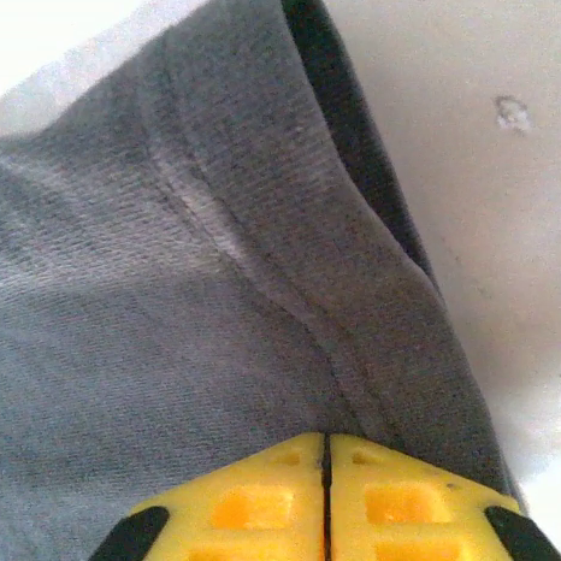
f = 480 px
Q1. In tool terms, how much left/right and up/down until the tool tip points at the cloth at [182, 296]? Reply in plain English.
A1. The gripper is lined up with the cloth at [182, 296] once it moves 2.7 centimetres to the left and 3.1 centimetres up.

